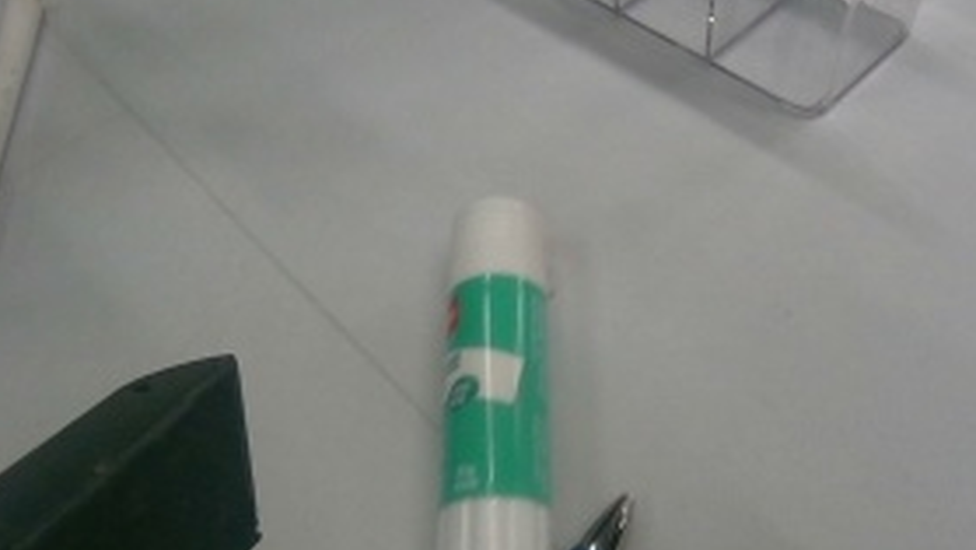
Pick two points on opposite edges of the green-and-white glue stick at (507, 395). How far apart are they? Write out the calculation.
Actual size ~ 2.2 cm
Edge pixels: (446, 395), (543, 395)
Size in pixels = 543 - 446 = 97 px
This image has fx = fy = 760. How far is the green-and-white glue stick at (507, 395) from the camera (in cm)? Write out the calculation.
Depth = focal length * actual size / size in pixels = 760 * 2.2 / 97 = 17.2 cm
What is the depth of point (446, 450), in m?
0.168
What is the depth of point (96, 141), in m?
0.264
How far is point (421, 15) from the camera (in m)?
0.285
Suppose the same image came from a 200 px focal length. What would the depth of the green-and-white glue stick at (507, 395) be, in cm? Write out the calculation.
Depth = focal length * actual size / size in pixels = 200 * 2.2 / 97 = 4.5 cm
